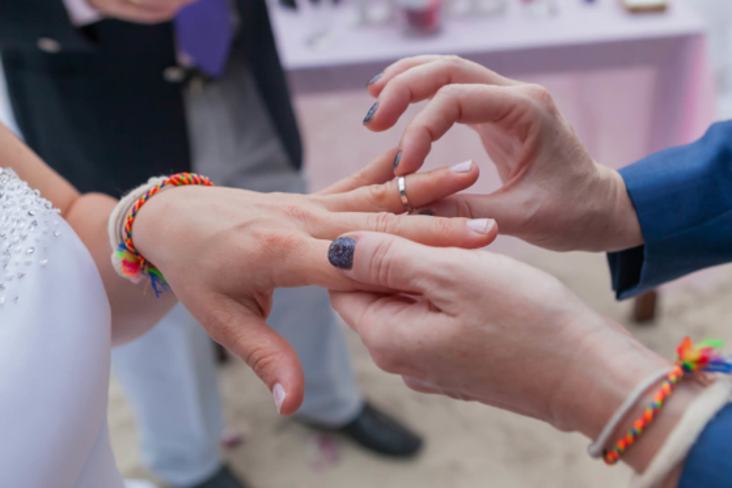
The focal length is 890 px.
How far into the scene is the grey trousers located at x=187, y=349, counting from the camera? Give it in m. 1.71 meters, roughly.
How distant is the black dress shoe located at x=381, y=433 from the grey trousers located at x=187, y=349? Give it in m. Close to 0.50 meters.
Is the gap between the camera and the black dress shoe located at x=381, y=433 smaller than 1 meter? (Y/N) N.
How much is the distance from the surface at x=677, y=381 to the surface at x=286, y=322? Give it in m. Somewhere around 1.04 meters.
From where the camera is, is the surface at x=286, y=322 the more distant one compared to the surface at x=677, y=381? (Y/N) Y.
